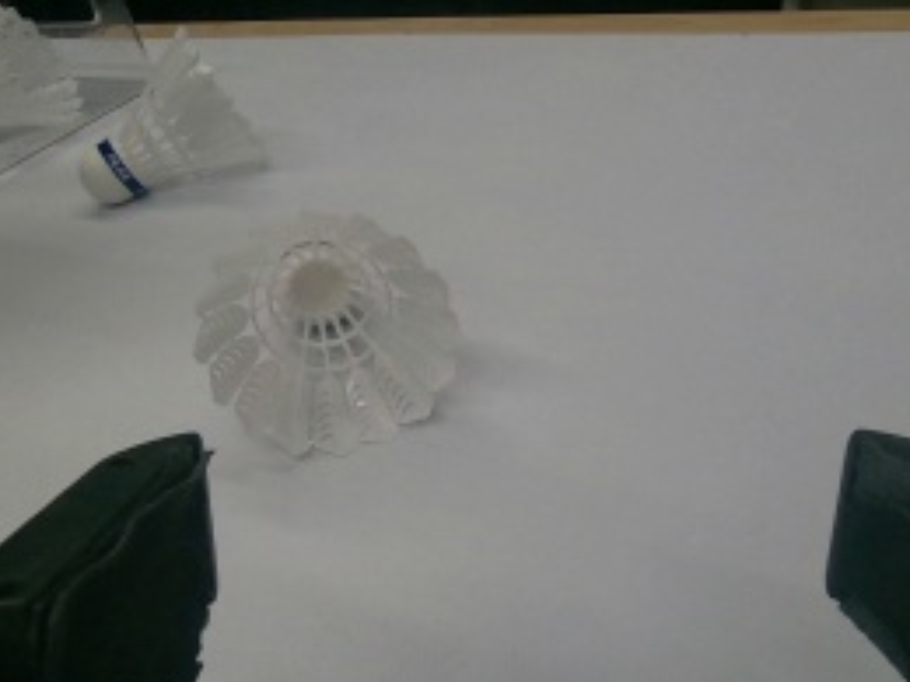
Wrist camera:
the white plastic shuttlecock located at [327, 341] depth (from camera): 19.5 cm
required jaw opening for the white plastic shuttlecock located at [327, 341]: 6.3 cm
